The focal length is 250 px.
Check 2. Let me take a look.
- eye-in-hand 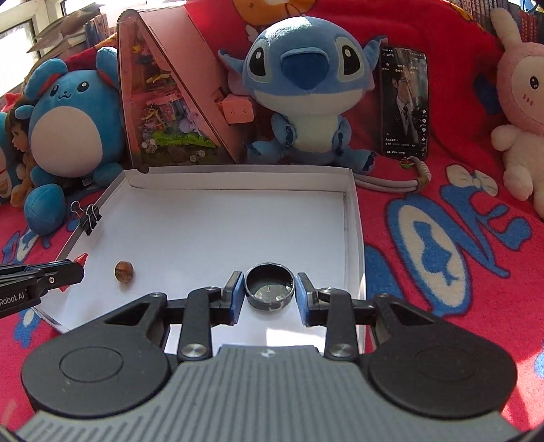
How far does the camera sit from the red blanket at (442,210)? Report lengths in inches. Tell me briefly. Approximately 9.3 inches.
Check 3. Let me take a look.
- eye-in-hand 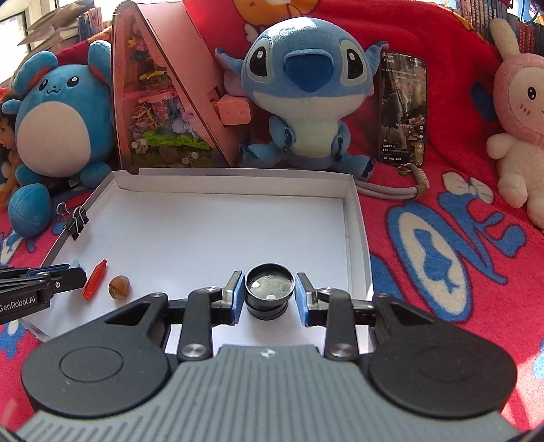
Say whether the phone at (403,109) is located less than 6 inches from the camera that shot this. No.
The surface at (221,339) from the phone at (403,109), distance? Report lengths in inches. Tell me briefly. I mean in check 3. Looks like 13.7 inches.
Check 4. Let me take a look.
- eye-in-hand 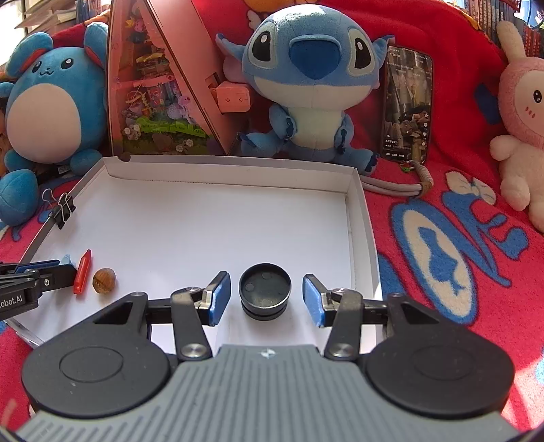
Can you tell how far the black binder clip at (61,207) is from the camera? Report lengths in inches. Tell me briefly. Estimated at 7.8 inches.
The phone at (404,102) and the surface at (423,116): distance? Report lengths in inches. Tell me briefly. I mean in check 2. About 1.4 inches, straight-line.
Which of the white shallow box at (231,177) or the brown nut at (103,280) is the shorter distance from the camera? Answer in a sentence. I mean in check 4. I'd say the brown nut.
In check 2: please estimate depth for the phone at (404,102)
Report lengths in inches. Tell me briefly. Close to 11.4 inches.
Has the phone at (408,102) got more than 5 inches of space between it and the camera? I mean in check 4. Yes.
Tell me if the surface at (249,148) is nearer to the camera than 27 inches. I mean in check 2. Yes.
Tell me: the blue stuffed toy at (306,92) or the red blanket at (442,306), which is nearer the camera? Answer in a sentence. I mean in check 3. The red blanket is nearer the lens.
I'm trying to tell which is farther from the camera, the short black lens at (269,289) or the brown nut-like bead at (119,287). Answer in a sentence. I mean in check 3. My answer is the brown nut-like bead.
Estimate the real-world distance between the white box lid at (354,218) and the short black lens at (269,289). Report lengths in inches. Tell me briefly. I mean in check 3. Somewhere around 4.4 inches.
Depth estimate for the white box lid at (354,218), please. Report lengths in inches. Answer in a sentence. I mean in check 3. The depth is 8.7 inches.
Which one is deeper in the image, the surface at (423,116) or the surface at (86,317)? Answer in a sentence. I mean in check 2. The surface at (423,116), it's more distant.
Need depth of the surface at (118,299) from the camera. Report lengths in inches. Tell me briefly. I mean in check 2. 8.1 inches from the camera.
